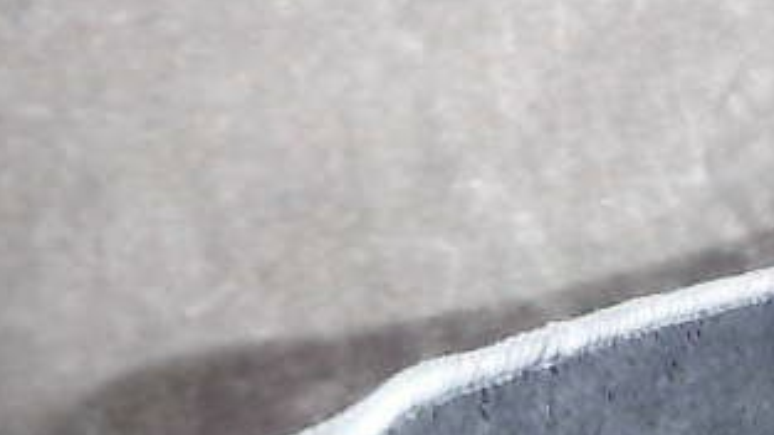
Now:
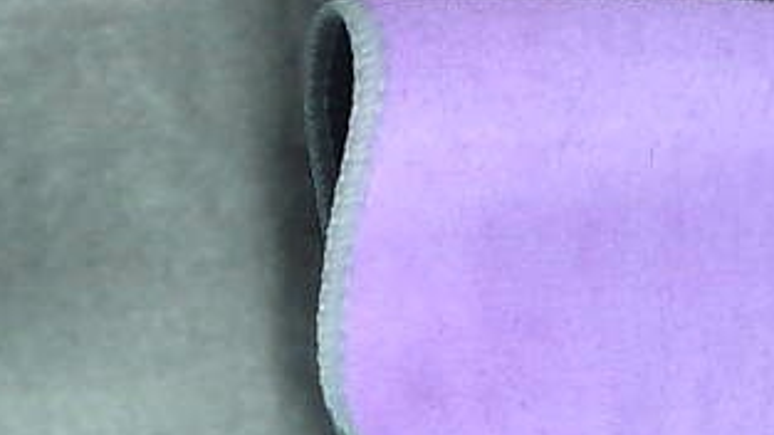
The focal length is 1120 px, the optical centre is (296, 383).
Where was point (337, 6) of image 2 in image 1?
out of view
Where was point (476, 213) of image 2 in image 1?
out of view
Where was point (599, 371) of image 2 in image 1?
out of view
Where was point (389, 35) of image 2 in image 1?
out of view
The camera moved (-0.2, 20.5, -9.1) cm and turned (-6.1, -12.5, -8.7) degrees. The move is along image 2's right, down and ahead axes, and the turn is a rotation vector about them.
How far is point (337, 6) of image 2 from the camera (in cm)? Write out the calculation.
In image 1: out of view, so can't triangulate
Estimated depth ≈ 21.8 cm
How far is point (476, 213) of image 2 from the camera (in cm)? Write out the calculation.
In image 1: out of view, so can't triangulate
Estimated depth ≈ 23.6 cm
